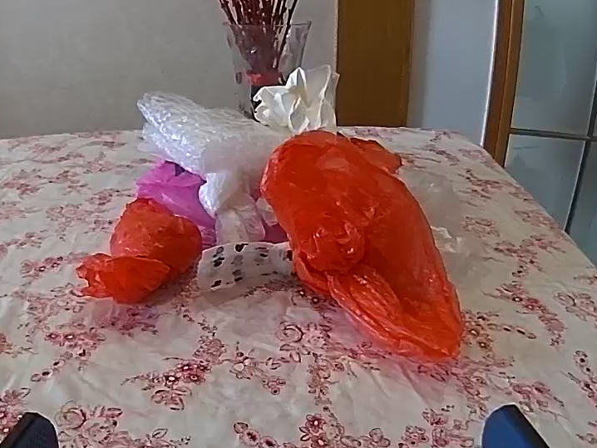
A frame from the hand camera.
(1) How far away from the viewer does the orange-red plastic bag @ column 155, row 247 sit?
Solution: I'd say 12.9 inches.
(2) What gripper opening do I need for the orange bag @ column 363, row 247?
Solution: Just about 3.5 inches.
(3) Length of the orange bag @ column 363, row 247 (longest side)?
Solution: About 5.8 inches, I think.
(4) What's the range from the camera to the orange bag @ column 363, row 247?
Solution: About 12.3 inches from the camera.
